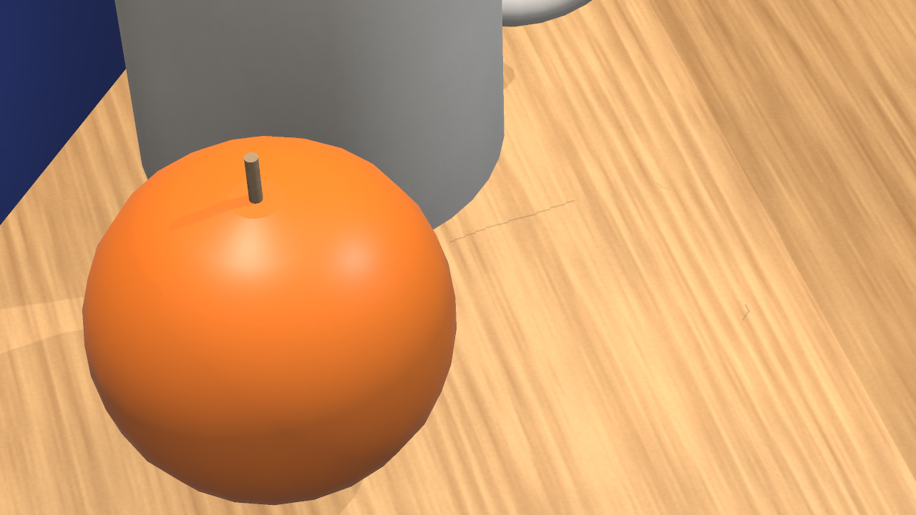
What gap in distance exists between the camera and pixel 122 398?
44.5 cm

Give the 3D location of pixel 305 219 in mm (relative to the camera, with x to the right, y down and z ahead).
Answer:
(-27, -7, 439)

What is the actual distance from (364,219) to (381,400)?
0.105 ft

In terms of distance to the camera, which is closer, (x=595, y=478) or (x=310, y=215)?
(x=310, y=215)

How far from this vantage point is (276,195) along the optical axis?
1.450 feet

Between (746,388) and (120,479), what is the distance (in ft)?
0.40

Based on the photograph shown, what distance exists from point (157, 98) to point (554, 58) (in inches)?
3.94

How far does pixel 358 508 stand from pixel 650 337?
7.1cm

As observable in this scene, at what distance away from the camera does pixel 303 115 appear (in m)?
0.49

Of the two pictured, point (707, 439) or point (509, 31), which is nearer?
point (707, 439)

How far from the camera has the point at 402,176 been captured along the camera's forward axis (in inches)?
19.96

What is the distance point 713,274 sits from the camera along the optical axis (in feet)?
1.68

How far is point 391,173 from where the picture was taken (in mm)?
505

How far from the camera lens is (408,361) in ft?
1.46

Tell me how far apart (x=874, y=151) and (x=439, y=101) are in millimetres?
100

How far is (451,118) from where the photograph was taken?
506mm

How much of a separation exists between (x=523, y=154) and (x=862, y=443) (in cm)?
10.3

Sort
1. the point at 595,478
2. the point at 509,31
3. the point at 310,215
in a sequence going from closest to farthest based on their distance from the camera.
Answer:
1. the point at 310,215
2. the point at 595,478
3. the point at 509,31

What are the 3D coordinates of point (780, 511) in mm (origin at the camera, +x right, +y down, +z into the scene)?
(61, 48, 471)

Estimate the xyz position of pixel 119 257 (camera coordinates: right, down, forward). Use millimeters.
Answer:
(-60, 0, 446)

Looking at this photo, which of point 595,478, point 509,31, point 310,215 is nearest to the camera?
point 310,215

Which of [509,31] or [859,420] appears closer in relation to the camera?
[859,420]

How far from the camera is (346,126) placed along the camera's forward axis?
1.613 ft
